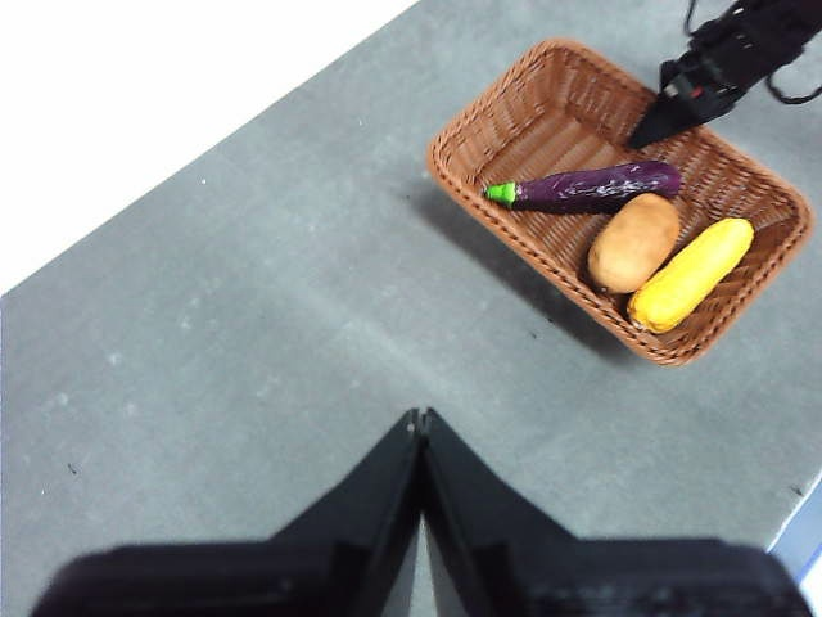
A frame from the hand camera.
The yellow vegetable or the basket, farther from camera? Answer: the basket
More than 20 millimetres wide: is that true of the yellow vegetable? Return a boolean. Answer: true
